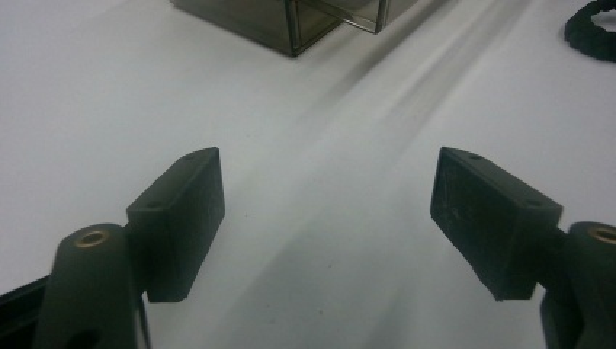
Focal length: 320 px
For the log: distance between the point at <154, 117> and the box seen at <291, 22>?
roughly 3.7 inches
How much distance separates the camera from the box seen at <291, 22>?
roughly 6.9 inches
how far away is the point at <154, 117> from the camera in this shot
roughly 6.9 inches
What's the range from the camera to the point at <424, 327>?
roughly 4.0 inches
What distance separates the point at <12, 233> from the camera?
roughly 5.4 inches
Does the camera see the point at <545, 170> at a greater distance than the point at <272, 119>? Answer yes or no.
no
